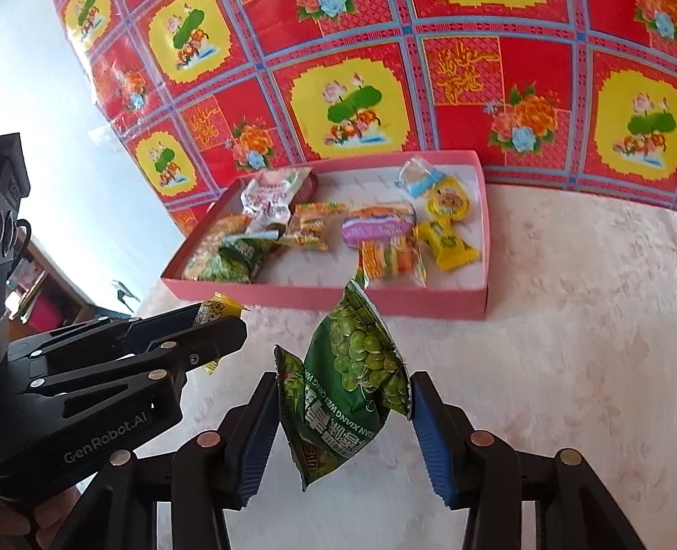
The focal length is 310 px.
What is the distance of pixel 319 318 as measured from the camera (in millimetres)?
216

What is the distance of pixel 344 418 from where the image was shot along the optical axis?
9.8 cm

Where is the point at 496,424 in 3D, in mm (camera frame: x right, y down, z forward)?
(82, 77, 133)

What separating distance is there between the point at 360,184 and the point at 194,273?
0.189m

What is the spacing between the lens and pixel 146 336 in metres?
0.142

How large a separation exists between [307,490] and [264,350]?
103mm

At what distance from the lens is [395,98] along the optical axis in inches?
9.77

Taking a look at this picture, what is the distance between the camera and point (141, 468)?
59mm

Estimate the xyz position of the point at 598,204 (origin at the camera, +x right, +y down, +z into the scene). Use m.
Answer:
(0.242, -0.072, 0.212)

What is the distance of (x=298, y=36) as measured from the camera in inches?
8.73

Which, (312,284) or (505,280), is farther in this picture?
(312,284)

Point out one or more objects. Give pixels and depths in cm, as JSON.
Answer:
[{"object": "cream floral-patterned tablecloth", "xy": [601, 364], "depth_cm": 12.9}, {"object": "green pea bag", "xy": [347, 384], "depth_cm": 10.2}]

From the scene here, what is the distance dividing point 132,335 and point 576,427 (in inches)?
9.50

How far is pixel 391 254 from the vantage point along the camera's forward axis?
0.208 meters

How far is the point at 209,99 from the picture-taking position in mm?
296

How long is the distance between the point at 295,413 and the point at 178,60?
0.377 metres

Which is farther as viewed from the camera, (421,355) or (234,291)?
(234,291)

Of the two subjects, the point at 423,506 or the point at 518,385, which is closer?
the point at 423,506
